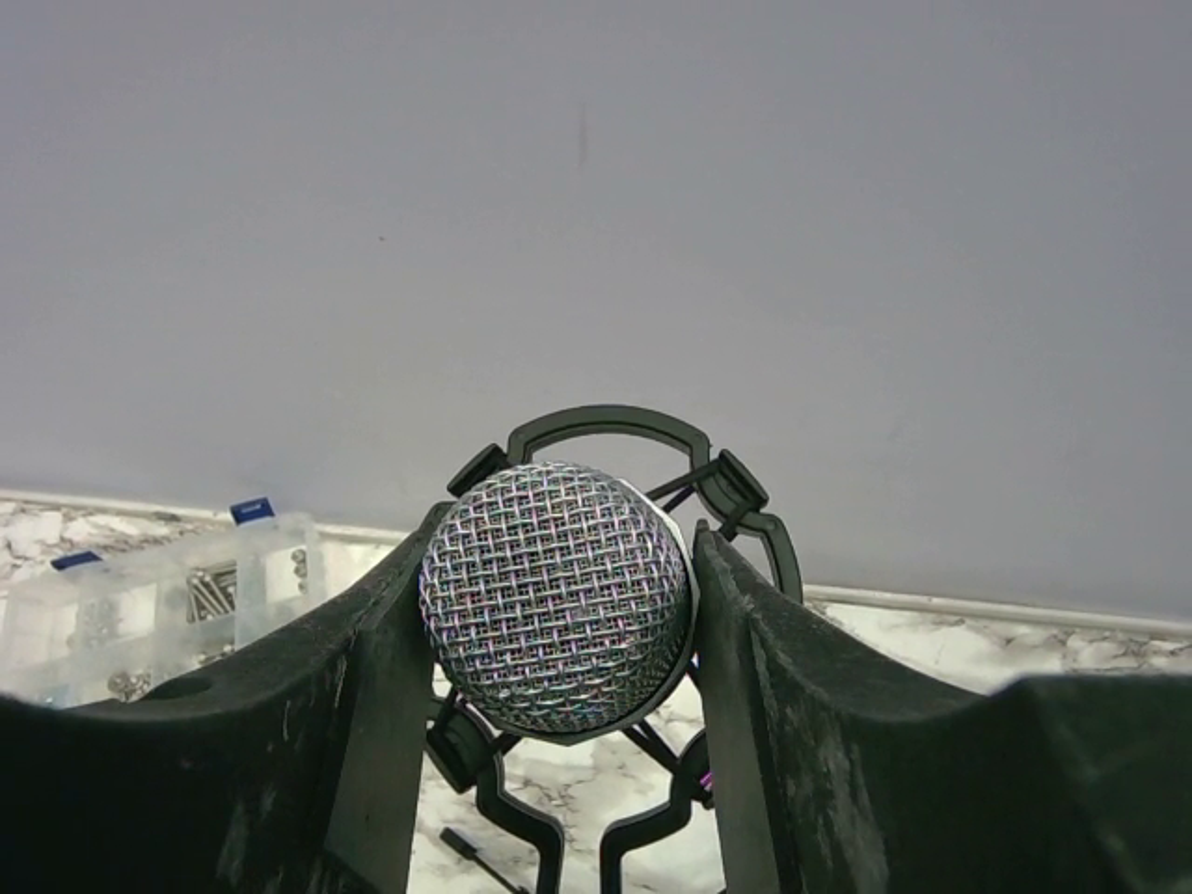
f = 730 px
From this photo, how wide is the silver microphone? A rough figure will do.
44 mm

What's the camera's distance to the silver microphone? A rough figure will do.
120 mm

